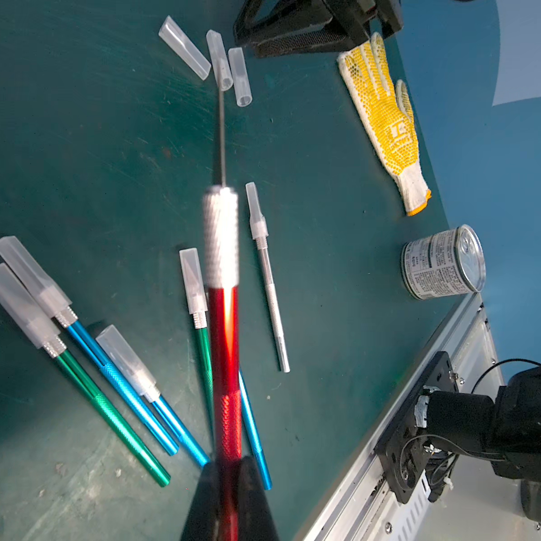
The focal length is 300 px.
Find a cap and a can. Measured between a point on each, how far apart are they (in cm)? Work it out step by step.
Cap: at (43, 288), depth ≈ 14.6 cm
Can: at (443, 260), depth ≈ 34.0 cm
Gap across the image ≈ 33.3 cm
Depth gap = 34.0 - 14.6 = 19.4 cm
Distance = sqrt(gap across the image^2 + depth gap^2) = sqrt(33.3^2 + 19.4^2) = 38.5 cm
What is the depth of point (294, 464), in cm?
23.9
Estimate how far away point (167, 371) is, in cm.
18.7
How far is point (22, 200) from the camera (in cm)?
15.1
